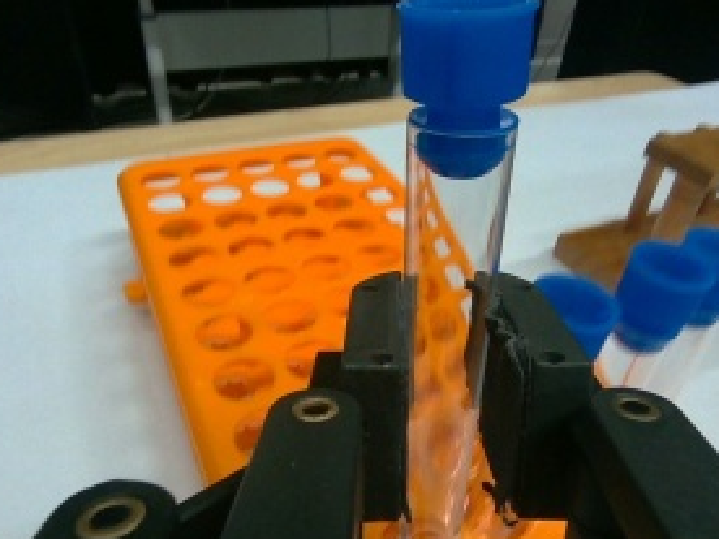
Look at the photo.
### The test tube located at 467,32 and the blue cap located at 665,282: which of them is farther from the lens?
blue cap

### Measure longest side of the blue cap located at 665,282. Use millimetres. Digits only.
22

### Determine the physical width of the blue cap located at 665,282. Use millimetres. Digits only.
14

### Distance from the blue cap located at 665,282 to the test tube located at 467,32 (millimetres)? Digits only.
69

